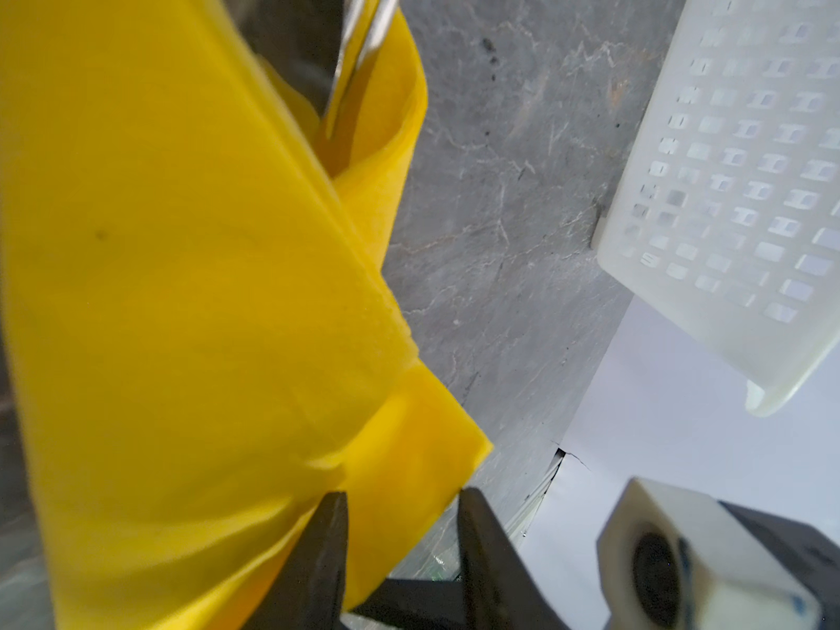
Input: If you cut the picture in two and binned the half with the part of the white perforated basket at 758,180, which half, left or right, did you bin?
Output: right
Input: To move the white perforated basket at 758,180 away from the middle of the image, do I slide it left or right?
Output: right
